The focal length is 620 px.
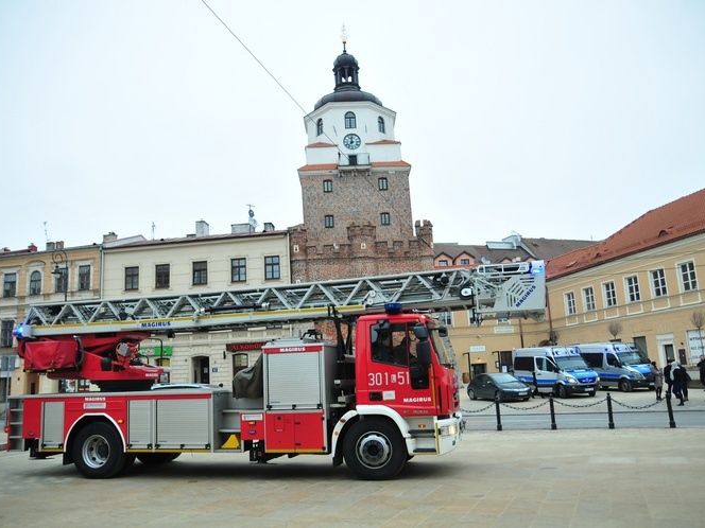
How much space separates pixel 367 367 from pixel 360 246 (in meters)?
29.6

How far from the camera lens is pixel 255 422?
1115cm

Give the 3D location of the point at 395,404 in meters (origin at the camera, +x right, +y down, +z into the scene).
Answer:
(0.72, 2.35, 10.39)

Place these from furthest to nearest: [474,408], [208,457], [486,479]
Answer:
[474,408]
[208,457]
[486,479]

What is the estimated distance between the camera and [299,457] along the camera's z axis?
14.3 meters

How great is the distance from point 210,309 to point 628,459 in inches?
331

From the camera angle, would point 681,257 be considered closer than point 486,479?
No

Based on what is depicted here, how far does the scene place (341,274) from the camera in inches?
1562

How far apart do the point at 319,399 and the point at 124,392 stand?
401 cm

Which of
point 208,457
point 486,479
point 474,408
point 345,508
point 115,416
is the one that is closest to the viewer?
point 345,508

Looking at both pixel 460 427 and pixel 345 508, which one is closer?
pixel 345 508

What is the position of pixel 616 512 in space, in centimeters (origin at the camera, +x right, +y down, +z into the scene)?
(312, 295, 734)

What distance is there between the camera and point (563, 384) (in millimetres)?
29291

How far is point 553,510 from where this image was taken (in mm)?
7585

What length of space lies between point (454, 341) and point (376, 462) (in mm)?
42463

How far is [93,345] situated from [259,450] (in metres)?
4.38

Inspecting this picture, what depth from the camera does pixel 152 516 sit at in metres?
8.37

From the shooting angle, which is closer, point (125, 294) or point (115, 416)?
point (115, 416)

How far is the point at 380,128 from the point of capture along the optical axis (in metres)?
49.6

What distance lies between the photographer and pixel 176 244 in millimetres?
39441

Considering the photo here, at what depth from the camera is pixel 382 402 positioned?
412 inches

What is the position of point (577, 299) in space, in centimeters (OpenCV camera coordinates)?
(1723, 273, 4763)

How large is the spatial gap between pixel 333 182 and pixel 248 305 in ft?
112
